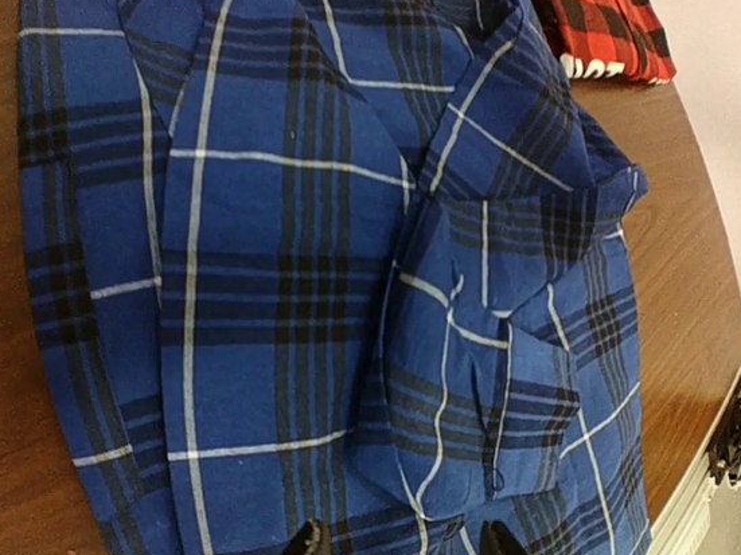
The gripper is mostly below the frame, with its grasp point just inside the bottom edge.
To point right at the buttoned blue fabric seen at (327, 203), I need to shift 0.035 m to the left and 0.048 m up.
In the gripper's forward direction, the gap from the tips to the buttoned blue fabric seen at (327, 203) measures 0.135 m.
